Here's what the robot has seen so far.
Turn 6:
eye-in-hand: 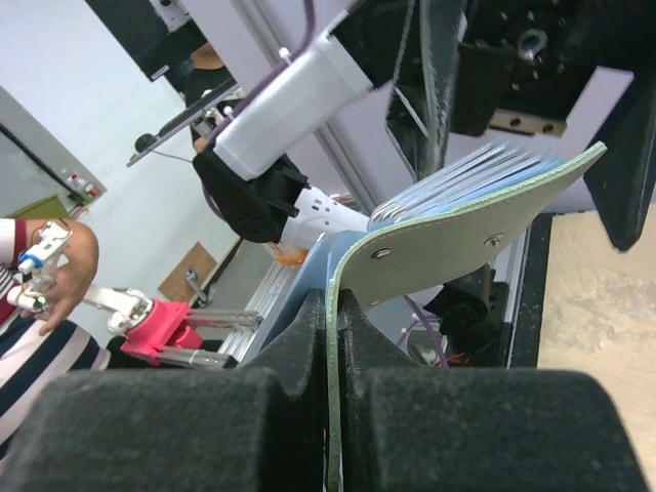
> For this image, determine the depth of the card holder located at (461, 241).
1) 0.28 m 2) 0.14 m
2
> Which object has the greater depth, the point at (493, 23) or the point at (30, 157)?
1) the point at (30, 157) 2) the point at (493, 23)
1
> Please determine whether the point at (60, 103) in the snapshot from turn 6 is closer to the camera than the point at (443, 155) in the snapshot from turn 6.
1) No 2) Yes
1
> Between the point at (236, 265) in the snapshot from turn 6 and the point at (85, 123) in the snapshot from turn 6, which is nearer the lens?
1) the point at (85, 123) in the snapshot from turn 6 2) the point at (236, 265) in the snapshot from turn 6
1
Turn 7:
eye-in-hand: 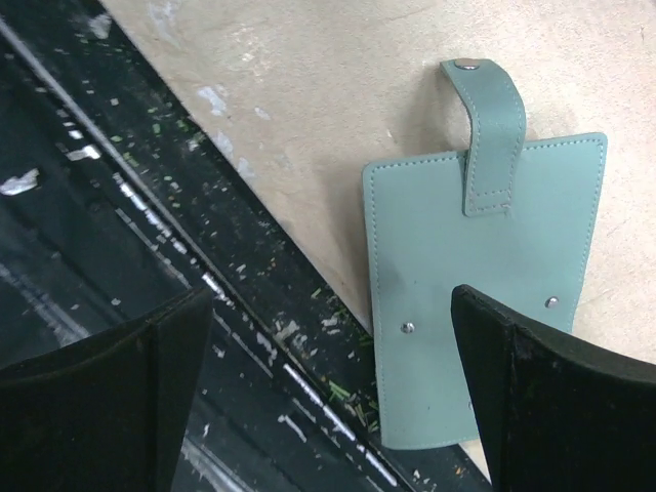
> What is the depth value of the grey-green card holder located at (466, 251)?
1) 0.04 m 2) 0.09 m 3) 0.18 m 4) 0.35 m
3
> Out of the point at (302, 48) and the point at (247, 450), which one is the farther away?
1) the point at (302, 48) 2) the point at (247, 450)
2
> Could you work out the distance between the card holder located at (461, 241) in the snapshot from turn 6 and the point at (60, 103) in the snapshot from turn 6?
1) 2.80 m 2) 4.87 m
1
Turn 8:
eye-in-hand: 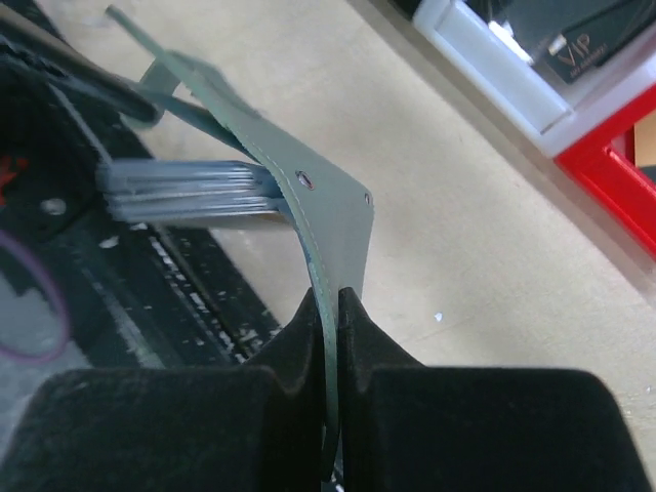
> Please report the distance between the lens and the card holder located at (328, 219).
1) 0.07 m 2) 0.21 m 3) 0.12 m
3
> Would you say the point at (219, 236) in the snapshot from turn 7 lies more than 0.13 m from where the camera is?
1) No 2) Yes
2
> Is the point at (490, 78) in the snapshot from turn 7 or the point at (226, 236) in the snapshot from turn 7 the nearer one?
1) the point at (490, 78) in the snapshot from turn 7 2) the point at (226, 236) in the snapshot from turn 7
1
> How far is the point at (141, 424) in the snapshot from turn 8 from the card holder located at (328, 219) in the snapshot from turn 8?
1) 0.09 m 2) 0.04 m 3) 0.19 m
1
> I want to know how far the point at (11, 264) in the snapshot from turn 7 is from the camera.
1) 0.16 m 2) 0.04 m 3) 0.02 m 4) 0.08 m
1
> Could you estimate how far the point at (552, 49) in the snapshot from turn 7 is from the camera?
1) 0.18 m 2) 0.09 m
1
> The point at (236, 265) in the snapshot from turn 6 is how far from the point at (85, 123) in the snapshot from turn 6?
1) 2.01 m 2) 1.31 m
2
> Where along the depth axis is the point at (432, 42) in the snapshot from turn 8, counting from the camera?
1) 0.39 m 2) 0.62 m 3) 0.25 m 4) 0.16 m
3
